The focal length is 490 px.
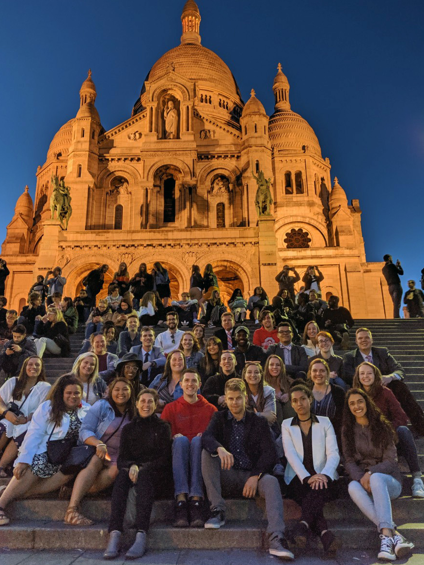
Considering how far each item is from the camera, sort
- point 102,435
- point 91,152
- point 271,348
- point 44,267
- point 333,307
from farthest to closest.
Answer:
point 91,152
point 44,267
point 333,307
point 271,348
point 102,435

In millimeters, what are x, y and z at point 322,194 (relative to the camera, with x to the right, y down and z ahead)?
(8604, -6863, 37868)

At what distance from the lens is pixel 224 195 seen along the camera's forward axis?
93.1 ft

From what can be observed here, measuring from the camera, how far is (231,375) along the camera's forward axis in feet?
21.1

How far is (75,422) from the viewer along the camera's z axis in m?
5.37

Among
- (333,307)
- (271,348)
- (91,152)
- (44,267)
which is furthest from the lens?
(91,152)

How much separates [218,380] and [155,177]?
22991 mm

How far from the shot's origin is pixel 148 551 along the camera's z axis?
4.44 m

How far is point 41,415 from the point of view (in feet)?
17.1

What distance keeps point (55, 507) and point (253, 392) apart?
2.46 m

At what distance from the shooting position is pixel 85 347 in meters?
8.61

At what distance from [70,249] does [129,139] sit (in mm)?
8813

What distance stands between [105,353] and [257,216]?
761 inches

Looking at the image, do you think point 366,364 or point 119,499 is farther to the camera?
point 366,364

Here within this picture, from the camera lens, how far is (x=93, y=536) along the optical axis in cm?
456

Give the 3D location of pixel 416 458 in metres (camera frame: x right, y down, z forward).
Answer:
(2.19, 1.88, 5.24)

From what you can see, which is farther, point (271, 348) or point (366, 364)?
point (271, 348)

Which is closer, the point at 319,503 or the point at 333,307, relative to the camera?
the point at 319,503

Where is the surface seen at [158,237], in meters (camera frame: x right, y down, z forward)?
(-2.65, -2.21, 24.10)

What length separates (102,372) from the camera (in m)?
6.93

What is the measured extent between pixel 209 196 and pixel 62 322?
19100 millimetres

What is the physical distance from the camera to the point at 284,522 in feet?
15.1

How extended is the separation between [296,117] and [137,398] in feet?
127
